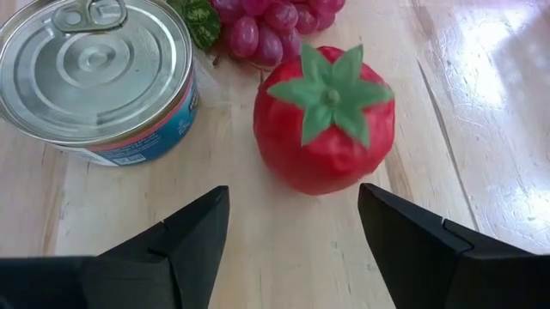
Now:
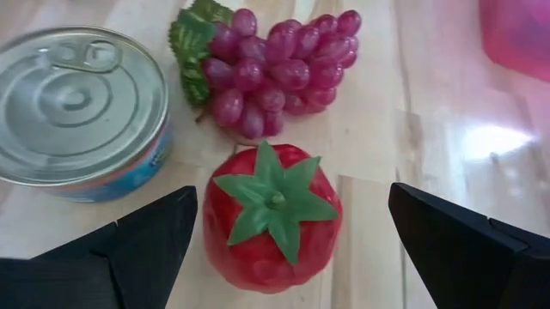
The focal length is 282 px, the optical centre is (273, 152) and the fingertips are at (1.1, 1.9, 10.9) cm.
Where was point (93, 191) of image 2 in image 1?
[145, 143]
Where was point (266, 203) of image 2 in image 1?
[324, 101]
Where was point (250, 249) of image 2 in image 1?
[323, 144]
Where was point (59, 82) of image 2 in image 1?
[77, 47]
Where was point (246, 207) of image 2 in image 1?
[306, 109]
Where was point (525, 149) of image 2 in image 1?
[537, 15]
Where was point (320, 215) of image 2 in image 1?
[378, 98]
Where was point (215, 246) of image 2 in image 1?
[283, 154]
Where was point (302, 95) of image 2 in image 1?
[311, 8]
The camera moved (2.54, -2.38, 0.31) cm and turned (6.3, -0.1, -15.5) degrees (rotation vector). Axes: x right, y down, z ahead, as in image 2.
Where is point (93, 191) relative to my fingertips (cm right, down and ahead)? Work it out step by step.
Same point in image 1: (145, 143)
Lens distortion: small
Without the rotation = (145, 143) rotated by (-6.3, 0.1, 15.5) degrees = (149, 140)
Shift in x = 149 − 93 = 56 px
Pixels from centre = 149 − 273 = -124 px
Depth = (focal length × move right − pixels from centre × move ahead) ÷ shift = (282 × 2.54 − (-124) × 0.31) ÷ 56 = (716.28 − (-38.44)) ÷ 56 = 754.72 ÷ 56 = 13.5 cm
Right of the camera = (x − centre x) × depth ÷ focal length = (93 − 273) × 13.5 ÷ 282 = -8.6 cm
Down from the camera = (y − centre y) × depth ÷ focal length = (191 − 152) × 13.5 ÷ 282 = 1.9 cm
Offset = (right, down, depth) − fingertips = (-8.6, 1.9, 13.5) − (1.1, 1.9, 10.9) = (-9.7, 0.0, 2.6) cm
Between the fingers? no
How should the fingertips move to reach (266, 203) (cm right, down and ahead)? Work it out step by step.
Same point in image 1: (324, 101)
Lens distortion: small
Without the rotation = (324, 101) rotated by (-6.3, 0.1, 15.5) degrees = (331, 147)
Shift in x = 331 − 266 = 65 px
Pixels from centre = 331 − 273 = 58 px
Depth = (focal length × move right − pixels from centre × move ahead) ÷ shift = (282 × 2.54 − 58 × 0.31) ÷ 65 = (716.28 − 17.98) ÷ 65 = 698.3 ÷ 65 = 10.7 cm
Right of the camera = (x − centre x) × depth ÷ focal length = (266 − 273) × 10.7 ÷ 282 = -0.3 cm
Down from the camera = (y − centre y) × depth ÷ focal length = (203 − 152) × 10.7 ÷ 282 = 1.9 cm
Offset = (right, down, depth) − fingertips = (-0.3, 1.9, 10.7) − (1.1, 1.9, 10.9) = (-1.4, 0.0, -0.2) cm
Between the fingers? yes
